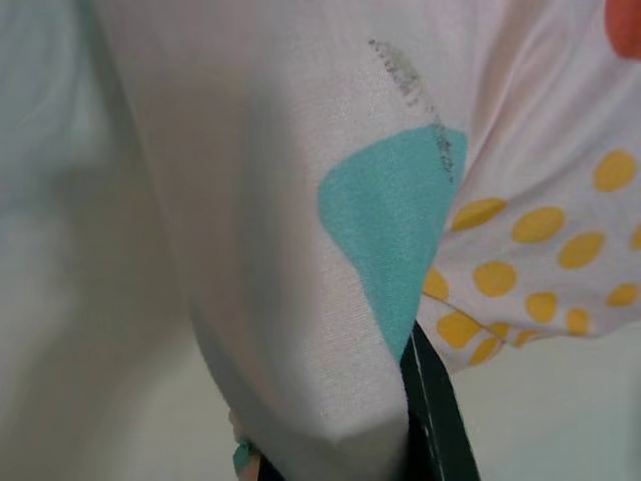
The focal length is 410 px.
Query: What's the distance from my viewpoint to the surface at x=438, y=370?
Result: Roughly 0.07 m from the viewpoint.
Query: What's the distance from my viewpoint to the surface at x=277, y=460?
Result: Roughly 0.07 m from the viewpoint.
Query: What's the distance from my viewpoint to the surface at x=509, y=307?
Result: Roughly 0.14 m from the viewpoint.
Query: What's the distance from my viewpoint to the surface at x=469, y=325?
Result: Roughly 0.14 m from the viewpoint.
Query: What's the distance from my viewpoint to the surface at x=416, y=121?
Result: Roughly 0.07 m from the viewpoint.
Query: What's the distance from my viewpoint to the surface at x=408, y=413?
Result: Roughly 0.07 m from the viewpoint.
